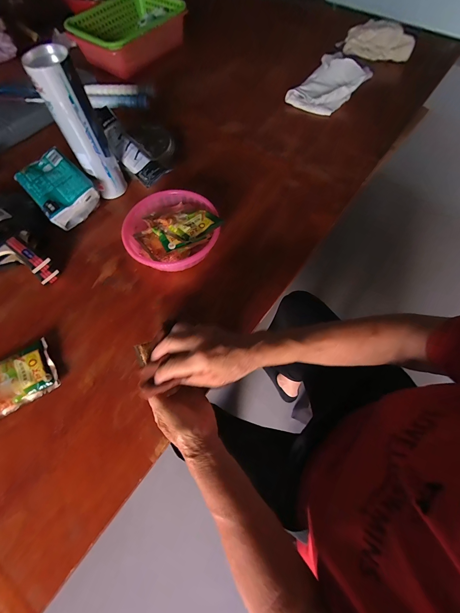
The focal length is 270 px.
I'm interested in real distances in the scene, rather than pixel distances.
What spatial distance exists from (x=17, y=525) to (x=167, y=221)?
477mm

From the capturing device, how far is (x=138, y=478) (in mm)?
364

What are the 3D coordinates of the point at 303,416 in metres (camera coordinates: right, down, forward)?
(0.207, 0.311, 0.769)

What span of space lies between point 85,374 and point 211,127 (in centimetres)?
64.2

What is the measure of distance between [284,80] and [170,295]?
82.9 cm

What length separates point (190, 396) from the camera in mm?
387

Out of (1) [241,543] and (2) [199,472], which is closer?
(1) [241,543]

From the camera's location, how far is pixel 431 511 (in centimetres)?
19.2

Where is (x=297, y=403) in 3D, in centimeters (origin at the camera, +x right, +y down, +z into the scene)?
(20.9, 30.0, 83.7)

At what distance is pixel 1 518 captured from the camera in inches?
13.80

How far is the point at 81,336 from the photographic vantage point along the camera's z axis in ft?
1.46

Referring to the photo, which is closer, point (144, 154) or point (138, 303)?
point (138, 303)

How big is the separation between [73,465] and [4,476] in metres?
0.09

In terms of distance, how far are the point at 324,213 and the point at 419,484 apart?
0.47 metres

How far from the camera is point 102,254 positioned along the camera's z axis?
52.2 cm

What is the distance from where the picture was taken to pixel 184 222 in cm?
47.2

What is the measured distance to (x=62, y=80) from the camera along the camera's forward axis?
397 millimetres

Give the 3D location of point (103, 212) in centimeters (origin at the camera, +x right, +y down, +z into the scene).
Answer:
(-26.5, -19.7, 57.2)

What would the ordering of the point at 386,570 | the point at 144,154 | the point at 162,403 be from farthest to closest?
the point at 144,154, the point at 162,403, the point at 386,570

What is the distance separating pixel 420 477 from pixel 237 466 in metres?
0.19

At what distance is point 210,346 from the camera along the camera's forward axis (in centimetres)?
32.7

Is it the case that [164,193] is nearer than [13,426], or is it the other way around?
[13,426]

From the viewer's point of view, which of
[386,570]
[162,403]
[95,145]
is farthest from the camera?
[95,145]
